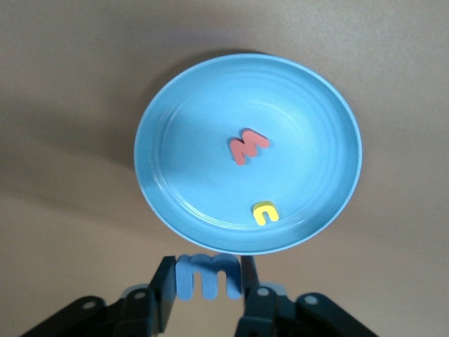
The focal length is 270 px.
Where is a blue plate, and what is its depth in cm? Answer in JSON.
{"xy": [203, 194], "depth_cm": 27.6}
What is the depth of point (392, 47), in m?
0.209
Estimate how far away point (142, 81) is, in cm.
23.3
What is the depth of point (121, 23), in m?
0.213
